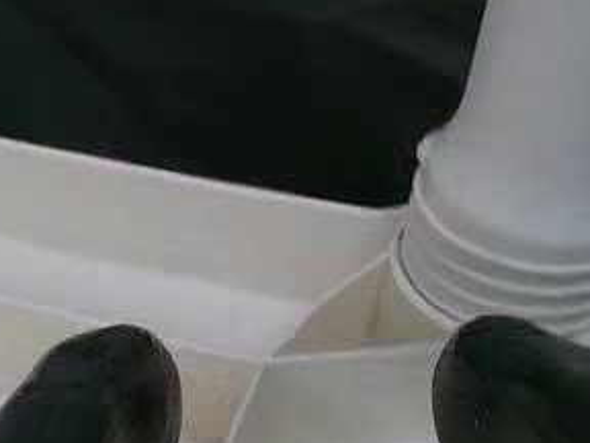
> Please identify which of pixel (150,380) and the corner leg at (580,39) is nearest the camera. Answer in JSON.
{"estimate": "pixel (150,380)"}
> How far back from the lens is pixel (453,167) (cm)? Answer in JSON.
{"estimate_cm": 18.1}
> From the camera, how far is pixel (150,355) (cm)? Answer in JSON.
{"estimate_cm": 9.2}
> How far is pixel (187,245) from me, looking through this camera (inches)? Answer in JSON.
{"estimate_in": 8.4}
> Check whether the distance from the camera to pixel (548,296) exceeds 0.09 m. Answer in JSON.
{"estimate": true}
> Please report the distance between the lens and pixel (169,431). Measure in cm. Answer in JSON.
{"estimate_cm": 9.3}
